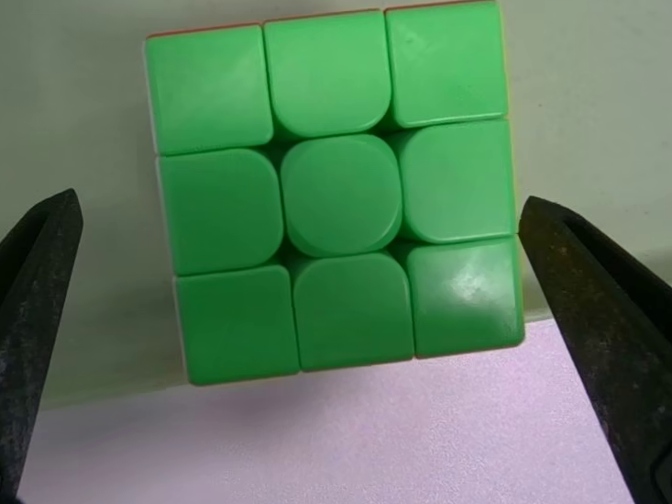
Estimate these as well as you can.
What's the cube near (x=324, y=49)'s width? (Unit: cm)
2 centimetres

